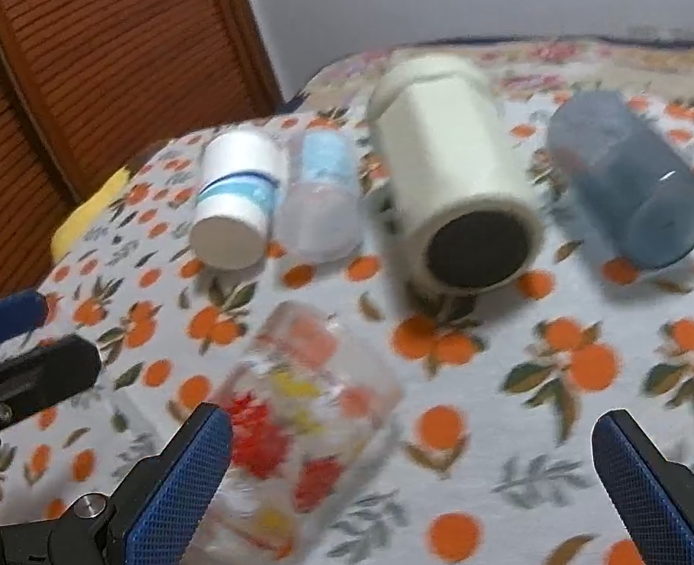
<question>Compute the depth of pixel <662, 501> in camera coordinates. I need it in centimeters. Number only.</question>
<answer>6.8</answer>
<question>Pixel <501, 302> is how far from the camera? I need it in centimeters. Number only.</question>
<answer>23.2</answer>
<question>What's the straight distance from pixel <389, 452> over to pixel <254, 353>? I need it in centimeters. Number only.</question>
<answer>7.3</answer>
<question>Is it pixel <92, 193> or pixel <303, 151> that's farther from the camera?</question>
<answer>pixel <92, 193></answer>
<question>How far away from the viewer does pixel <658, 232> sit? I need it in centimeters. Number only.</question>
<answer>19.2</answer>
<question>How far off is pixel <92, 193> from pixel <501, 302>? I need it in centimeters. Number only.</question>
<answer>88.8</answer>
